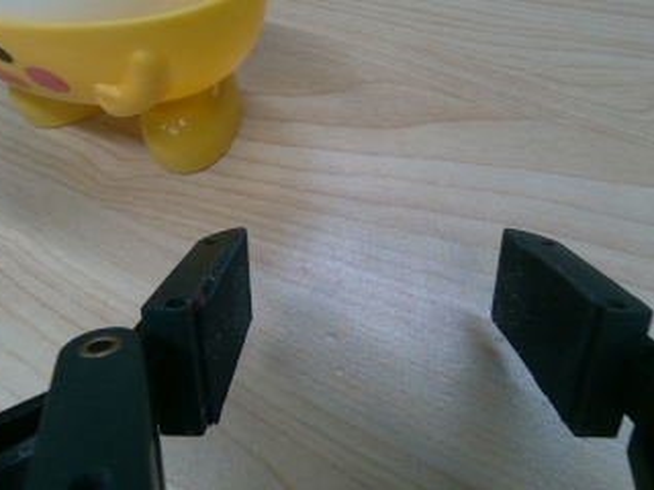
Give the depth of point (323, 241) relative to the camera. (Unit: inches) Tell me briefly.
Point (323, 241) appears at a camera distance of 5.1 inches.
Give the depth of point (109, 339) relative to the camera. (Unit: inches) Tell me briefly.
Point (109, 339) appears at a camera distance of 2.7 inches.
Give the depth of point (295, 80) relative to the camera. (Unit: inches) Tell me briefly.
Point (295, 80) appears at a camera distance of 6.5 inches.
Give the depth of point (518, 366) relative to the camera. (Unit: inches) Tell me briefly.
Point (518, 366) appears at a camera distance of 4.2 inches.
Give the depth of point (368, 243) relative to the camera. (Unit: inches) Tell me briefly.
Point (368, 243) appears at a camera distance of 5.0 inches.
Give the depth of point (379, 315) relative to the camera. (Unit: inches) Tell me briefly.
Point (379, 315) appears at a camera distance of 4.6 inches.
